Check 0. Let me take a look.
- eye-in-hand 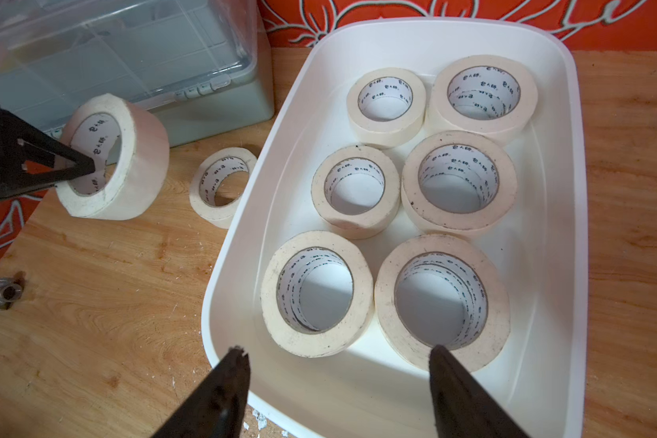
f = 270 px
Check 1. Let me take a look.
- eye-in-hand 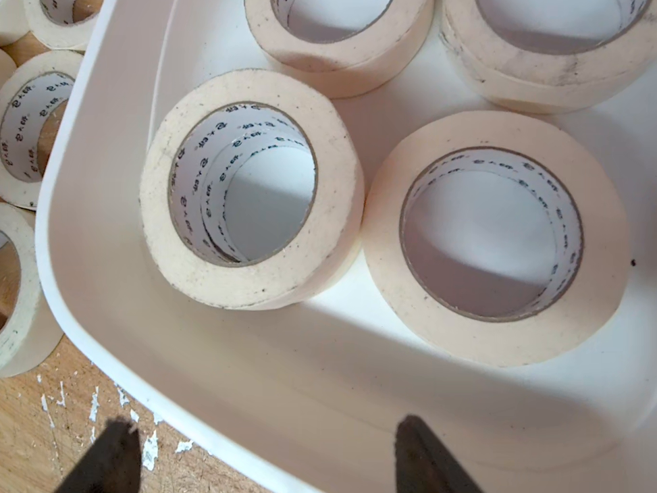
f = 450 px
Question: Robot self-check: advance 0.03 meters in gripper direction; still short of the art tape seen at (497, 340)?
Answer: yes

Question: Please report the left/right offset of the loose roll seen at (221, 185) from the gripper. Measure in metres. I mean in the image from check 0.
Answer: Just about 0.195 meters left.

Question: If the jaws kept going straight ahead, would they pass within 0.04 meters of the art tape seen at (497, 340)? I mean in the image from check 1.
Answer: no

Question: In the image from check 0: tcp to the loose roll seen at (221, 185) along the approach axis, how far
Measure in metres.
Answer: Roughly 0.347 meters ahead of the tips.

